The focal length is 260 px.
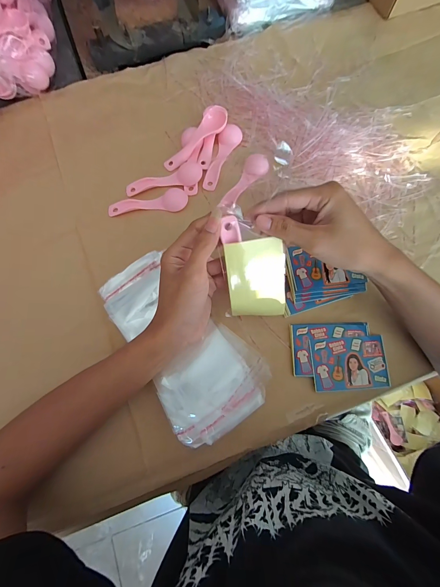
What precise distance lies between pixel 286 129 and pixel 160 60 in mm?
263

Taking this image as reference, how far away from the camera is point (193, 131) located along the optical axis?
0.384 metres

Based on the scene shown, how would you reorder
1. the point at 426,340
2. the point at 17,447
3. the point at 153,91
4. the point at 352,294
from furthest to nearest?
the point at 153,91
the point at 352,294
the point at 426,340
the point at 17,447

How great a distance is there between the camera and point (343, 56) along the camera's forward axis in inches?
17.16

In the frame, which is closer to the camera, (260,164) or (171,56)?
(260,164)

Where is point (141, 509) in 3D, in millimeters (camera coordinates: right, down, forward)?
(-306, 834, 1002)

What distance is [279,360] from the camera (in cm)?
31.4

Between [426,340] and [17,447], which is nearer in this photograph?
[17,447]

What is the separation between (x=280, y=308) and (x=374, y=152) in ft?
0.917

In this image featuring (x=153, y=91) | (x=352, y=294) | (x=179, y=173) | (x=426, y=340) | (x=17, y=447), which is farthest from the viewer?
(x=153, y=91)

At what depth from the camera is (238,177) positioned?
0.378 metres

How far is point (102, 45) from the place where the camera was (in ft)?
1.400

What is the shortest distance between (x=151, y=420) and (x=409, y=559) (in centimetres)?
25.1

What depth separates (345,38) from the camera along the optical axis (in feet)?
1.465

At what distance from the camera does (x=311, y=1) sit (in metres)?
0.460

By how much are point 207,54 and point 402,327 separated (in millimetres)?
522

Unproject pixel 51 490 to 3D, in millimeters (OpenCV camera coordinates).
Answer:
(-184, 215, 283)

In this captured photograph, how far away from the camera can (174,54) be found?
17.50 inches

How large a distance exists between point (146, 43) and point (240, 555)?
0.699 m

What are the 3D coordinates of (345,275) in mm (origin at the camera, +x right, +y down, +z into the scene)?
(155, -23, 319)

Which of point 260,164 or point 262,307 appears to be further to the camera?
point 260,164

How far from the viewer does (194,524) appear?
306 millimetres

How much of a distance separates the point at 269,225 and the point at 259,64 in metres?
0.374
